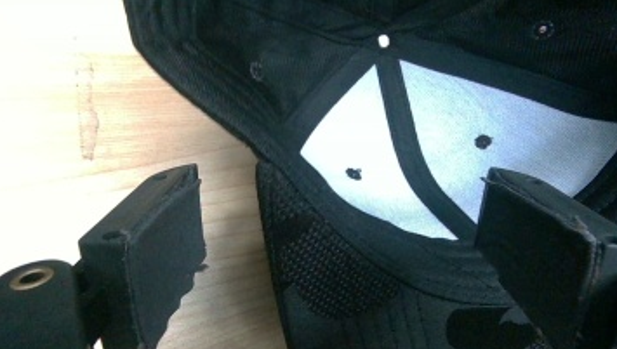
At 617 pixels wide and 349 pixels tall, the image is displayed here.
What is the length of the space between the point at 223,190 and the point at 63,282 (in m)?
0.123

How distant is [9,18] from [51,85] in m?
0.065

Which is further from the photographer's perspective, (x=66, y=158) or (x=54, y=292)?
(x=66, y=158)

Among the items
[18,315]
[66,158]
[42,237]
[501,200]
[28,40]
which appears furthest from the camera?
[28,40]

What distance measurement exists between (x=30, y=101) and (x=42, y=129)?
0.021 meters

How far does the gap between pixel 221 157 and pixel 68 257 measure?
81 millimetres

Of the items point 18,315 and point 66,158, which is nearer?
point 18,315

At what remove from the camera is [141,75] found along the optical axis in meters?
0.216

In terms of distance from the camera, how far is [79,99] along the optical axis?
0.652 ft

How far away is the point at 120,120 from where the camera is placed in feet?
0.644

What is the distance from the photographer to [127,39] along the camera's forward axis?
0.232 meters

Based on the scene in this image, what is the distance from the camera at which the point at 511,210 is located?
3.37 inches

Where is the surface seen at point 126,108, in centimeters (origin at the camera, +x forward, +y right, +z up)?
(20.1, -9.8, 3.5)

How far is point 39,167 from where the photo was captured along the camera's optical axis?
6.80 inches

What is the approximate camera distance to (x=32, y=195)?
16.5 cm

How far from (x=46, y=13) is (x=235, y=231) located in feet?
0.620

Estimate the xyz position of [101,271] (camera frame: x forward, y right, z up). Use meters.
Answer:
(0.066, -0.037, -0.017)

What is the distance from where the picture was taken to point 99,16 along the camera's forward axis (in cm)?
23.7

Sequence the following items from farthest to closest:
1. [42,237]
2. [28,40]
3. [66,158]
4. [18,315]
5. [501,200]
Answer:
[28,40] > [66,158] > [42,237] > [501,200] > [18,315]

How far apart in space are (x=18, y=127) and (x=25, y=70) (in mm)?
41

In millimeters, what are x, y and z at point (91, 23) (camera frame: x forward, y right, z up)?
(233, -135, 94)

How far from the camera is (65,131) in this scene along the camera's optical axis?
186 mm

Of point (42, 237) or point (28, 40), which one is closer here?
point (42, 237)
